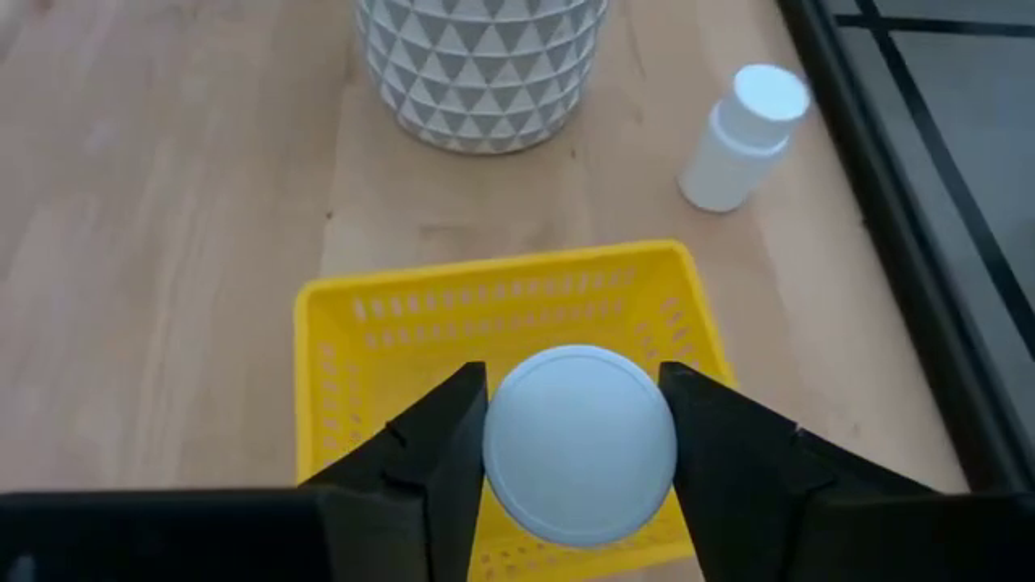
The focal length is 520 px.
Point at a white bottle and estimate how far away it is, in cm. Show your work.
Location: (752, 120)
Opposite edges: (708, 210), (779, 68)
Apparent span = √((779 − 708)² + (210 − 68)²) = 159 px
Physical span ≈ 7.8 cm
Distance from the camera = focal length × physical span / apparent span = 520 × 7.8 / 159 = 25.5 cm
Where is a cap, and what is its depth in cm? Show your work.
Location: (579, 429)
Opposite edges: (579, 346), (579, 545)
Apparent span = 545 − 346 = 199 px
Physical span ≈ 3.6 cm
Distance from the camera = focal length × physical span / apparent span = 520 × 3.6 / 199 = 9.4 cm
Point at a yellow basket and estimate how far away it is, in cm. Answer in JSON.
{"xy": [390, 325], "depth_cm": 21.7}
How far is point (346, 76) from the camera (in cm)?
31.6
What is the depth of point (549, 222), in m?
0.284
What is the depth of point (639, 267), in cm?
21.8
